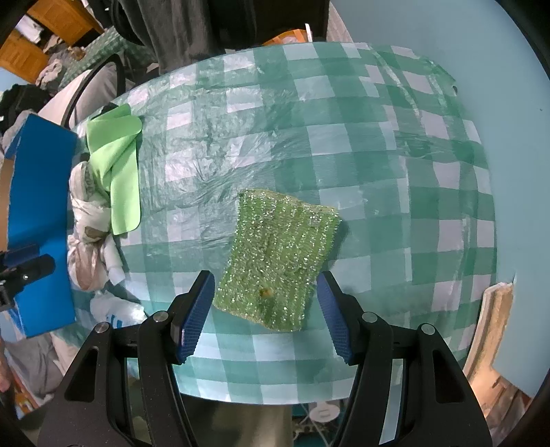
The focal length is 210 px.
<question>In this photo, does the point at column 299, row 107 lie less than 7.6 centimeters from the point the shot was taken from?
A: Yes
B: No</question>
<answer>B</answer>
<question>Find the distance between the point at column 105, row 91 and the camera.
A: 72.8 centimeters
B: 36.4 centimeters</question>
<answer>A</answer>
<question>If I'm looking through this camera, how far away is the point at column 382, row 223?
A: 118.2 centimeters
B: 31.1 centimeters
C: 15.9 centimeters
D: 60.6 centimeters</question>
<answer>C</answer>
